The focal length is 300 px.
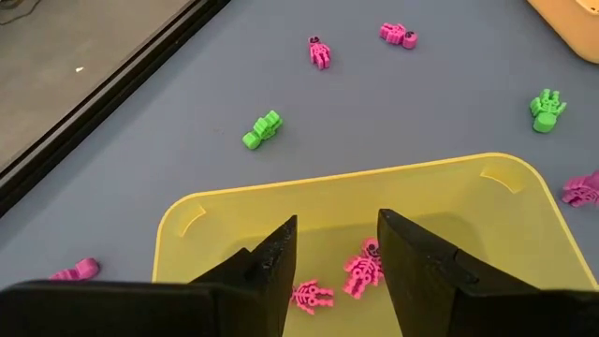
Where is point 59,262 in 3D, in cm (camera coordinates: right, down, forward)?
(-17.9, 6.7, 22.1)

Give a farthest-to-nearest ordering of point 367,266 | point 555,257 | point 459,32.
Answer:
point 459,32, point 367,266, point 555,257

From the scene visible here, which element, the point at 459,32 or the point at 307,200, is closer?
the point at 307,200

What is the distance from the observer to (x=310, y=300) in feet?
0.580

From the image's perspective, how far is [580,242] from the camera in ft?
0.600

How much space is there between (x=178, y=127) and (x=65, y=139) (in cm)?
9.8

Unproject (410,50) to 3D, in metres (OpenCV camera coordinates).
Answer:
(0.098, -0.109, 0.272)

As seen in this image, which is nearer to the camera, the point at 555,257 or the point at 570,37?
the point at 555,257

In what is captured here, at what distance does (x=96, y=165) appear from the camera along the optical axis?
0.844 ft

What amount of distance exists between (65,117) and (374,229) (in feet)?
0.915

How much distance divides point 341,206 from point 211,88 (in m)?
0.178

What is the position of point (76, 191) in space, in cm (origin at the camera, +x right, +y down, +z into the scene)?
(-18.7, 1.7, 24.8)

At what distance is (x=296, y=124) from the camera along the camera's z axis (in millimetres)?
251

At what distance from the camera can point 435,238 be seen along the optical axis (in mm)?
81

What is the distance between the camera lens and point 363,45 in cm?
28.2

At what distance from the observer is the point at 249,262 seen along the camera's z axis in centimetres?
6.7

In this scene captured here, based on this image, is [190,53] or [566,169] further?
[190,53]

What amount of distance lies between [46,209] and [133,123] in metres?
0.097

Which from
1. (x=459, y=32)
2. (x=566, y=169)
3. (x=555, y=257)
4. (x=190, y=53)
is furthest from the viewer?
(x=190, y=53)

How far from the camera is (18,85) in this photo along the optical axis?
4.999ft

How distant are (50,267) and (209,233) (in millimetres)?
137

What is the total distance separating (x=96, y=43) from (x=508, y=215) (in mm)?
2004

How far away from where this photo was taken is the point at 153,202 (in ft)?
0.768
